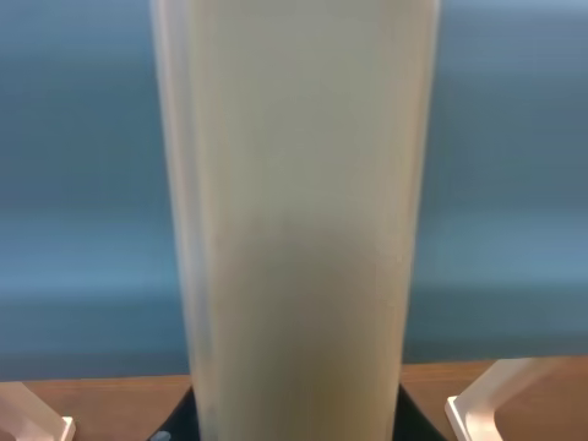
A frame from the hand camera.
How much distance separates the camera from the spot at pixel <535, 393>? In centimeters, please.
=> 31.3 centimeters or so.
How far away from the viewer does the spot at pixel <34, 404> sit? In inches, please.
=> The depth is 9.5 inches.
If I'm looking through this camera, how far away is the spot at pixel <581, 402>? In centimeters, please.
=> Its depth is about 30.9 centimeters.
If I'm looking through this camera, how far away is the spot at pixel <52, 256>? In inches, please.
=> It's 2.7 inches away.
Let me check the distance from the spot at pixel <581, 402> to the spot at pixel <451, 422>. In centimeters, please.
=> Roughly 11.8 centimeters.
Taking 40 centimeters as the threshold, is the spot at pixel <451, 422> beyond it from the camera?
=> no
